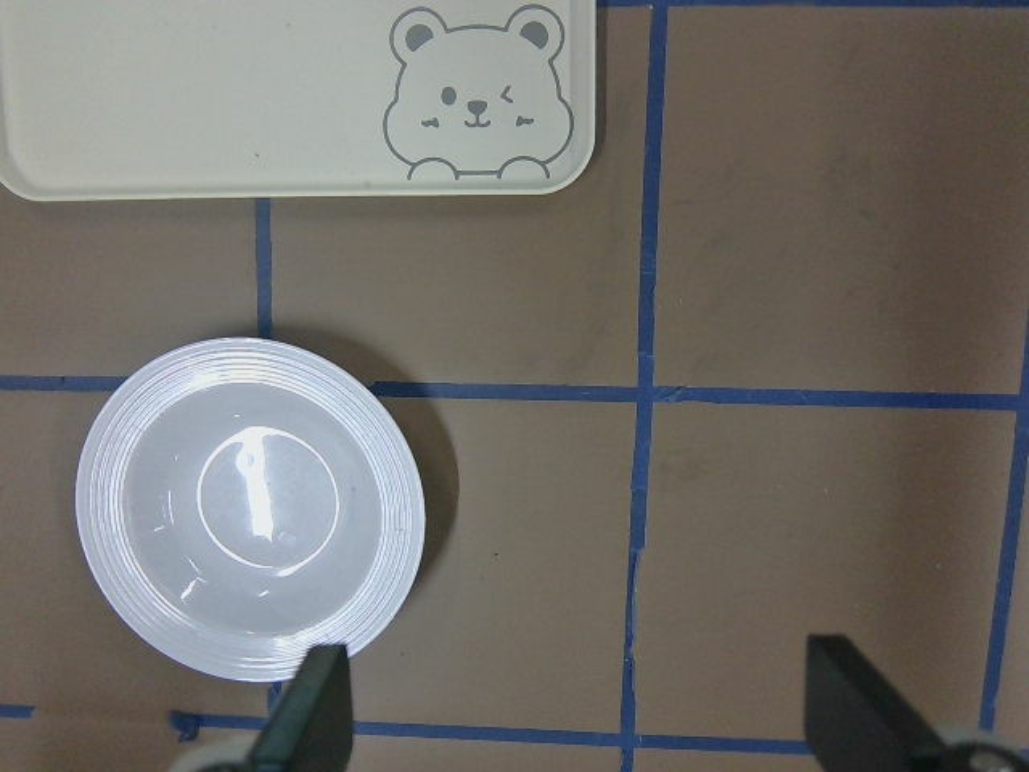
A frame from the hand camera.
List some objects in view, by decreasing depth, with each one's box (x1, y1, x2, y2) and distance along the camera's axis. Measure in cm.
white plastic plate: [76, 339, 424, 682], 49.7 cm
white bear tray: [0, 0, 596, 199], 46.6 cm

